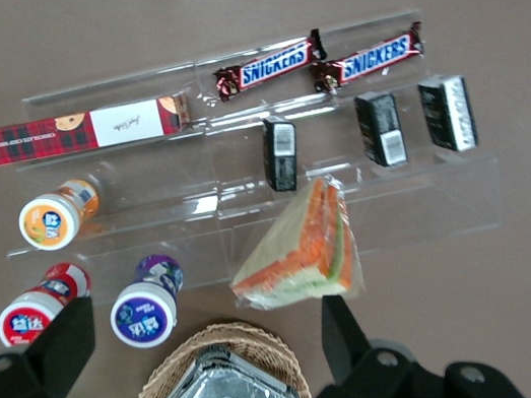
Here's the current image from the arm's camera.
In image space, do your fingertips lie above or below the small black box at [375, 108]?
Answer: In the picture, the fingertips are below the small black box at [375, 108].
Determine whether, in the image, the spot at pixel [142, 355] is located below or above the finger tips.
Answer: In the image, the spot at pixel [142, 355] is below the finger tips.
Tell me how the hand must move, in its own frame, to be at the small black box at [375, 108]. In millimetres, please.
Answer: The fingertips need to go 146 mm to the right, 79 mm up and 244 mm forward.
